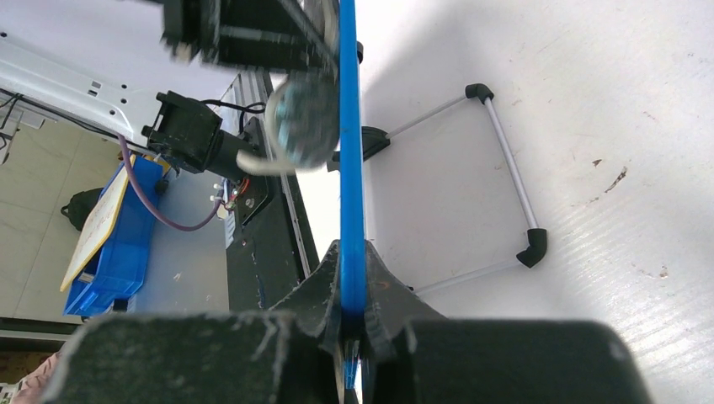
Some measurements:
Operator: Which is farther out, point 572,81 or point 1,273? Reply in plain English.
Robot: Looking at point 572,81 and point 1,273, the one further back is point 1,273.
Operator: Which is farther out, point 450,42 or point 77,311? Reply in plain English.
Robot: Looking at point 450,42 and point 77,311, the one further back is point 77,311.
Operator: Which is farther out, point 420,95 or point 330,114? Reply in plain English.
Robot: Looking at point 420,95 and point 330,114, the one further back is point 420,95.
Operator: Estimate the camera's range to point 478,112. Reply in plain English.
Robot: The camera sees point 478,112 at a depth of 28.8cm.
